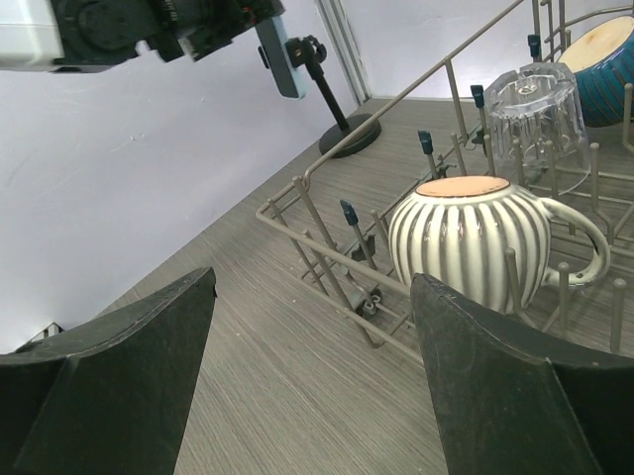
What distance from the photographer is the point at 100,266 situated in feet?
2.138

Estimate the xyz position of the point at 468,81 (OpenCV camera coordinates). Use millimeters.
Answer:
(247, -257, 637)

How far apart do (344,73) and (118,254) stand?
22.03 inches

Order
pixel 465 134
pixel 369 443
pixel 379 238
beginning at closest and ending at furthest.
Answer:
pixel 369 443
pixel 465 134
pixel 379 238

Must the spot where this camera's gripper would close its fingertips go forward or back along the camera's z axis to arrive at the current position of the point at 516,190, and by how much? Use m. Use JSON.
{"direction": "forward", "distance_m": 0.084}

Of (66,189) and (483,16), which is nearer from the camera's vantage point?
(483,16)

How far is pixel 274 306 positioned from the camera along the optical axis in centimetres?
44.1

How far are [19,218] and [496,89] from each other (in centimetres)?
64.7

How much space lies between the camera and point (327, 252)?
0.674 feet

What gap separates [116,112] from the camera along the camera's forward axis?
595 millimetres

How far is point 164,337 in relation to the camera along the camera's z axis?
0.338 feet

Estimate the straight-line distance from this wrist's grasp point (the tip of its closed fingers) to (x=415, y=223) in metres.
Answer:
0.109

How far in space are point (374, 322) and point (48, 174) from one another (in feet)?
1.733

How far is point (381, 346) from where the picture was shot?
1.124 feet

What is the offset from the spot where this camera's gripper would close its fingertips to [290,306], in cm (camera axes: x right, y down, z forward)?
(-2.8, 5.9, 28.1)

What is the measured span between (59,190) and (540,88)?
2.087 feet

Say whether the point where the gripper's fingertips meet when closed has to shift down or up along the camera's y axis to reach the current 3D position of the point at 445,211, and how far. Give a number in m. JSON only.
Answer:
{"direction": "up", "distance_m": 0.033}

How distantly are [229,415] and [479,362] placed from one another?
324 millimetres

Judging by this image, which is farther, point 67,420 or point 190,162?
point 190,162

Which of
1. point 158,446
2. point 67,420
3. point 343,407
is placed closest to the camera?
point 67,420

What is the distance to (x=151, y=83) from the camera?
61.1 cm

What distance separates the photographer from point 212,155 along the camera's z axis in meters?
0.702

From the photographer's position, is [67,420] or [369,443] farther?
[369,443]

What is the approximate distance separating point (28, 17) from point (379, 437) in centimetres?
40.9

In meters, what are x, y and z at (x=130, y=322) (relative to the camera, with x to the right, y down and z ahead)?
(-0.045, 0.020, 0.092)

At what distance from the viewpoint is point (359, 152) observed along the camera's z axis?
2.052ft

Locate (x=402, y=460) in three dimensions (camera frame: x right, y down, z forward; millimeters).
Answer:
(59, 156, 268)
